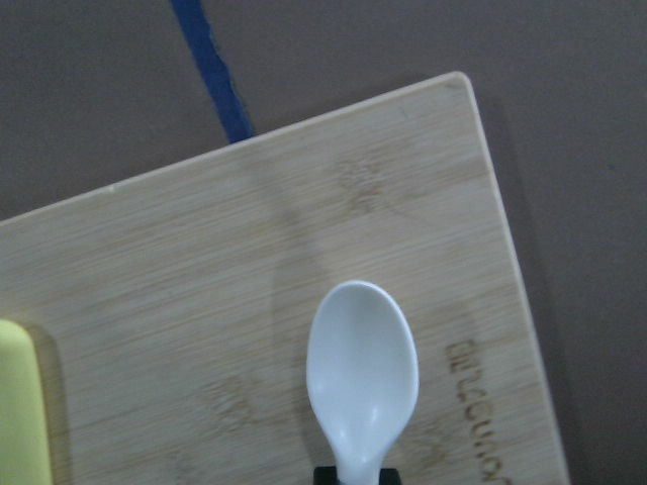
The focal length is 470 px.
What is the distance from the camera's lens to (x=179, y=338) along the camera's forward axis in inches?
6.31

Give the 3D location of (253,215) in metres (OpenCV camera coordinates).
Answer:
(-0.023, -0.010, 0.156)

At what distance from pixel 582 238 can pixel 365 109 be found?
9.3cm

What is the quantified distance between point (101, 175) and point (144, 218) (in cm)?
2.8

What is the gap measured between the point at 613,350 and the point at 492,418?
5.4 centimetres

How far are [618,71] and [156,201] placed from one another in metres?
0.165

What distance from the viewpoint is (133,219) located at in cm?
15.5

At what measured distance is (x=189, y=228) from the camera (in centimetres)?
15.6

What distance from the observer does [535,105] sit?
165 mm

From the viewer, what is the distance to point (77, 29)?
162 millimetres

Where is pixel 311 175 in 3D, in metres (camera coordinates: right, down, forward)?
(-0.004, -0.023, 0.154)

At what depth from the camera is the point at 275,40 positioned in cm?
16.2

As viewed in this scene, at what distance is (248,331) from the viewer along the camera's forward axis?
160mm

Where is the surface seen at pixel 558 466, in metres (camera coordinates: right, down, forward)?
(0.084, 0.079, 0.168)

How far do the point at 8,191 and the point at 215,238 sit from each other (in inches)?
3.12

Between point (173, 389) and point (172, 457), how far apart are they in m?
0.025

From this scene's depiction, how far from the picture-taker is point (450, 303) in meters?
0.160

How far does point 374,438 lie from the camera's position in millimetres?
140
